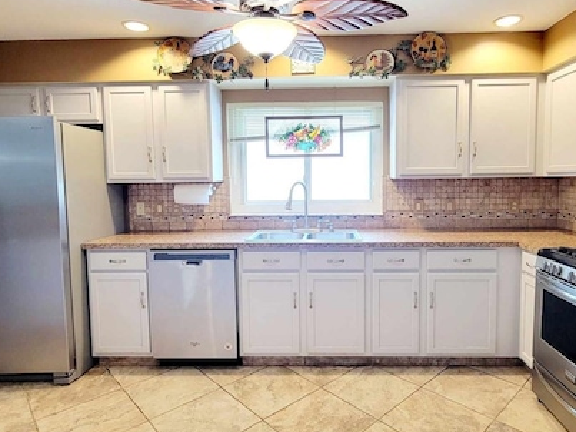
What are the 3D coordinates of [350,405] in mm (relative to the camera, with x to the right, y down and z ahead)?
(389, 1122, 2230)

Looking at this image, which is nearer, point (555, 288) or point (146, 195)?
point (555, 288)

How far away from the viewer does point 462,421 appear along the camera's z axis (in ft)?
6.61

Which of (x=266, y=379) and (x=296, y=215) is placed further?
(x=296, y=215)

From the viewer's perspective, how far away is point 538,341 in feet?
6.82

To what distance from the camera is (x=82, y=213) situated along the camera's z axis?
2777 mm

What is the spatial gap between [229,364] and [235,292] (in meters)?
0.55

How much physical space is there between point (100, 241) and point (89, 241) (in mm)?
73

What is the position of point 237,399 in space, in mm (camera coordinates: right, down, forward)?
(-288, 1119, 2360)

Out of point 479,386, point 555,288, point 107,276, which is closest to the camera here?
point 555,288

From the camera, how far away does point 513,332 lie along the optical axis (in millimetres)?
2473

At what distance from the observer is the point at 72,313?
2.69 m

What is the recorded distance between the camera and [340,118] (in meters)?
3.16

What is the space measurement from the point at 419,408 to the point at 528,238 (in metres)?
1.37

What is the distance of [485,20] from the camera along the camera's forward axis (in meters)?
2.38

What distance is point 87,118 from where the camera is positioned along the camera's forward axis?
298 centimetres

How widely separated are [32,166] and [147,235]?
907 millimetres

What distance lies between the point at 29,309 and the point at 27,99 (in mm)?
1599

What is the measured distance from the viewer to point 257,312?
8.88 ft

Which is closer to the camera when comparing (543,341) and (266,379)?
(543,341)

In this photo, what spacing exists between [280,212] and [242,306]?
2.97 feet

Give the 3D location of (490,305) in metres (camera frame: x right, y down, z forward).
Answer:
(1.42, 0.61, 2.47)

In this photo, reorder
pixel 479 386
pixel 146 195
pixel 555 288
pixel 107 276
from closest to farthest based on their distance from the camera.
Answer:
1. pixel 555 288
2. pixel 479 386
3. pixel 107 276
4. pixel 146 195
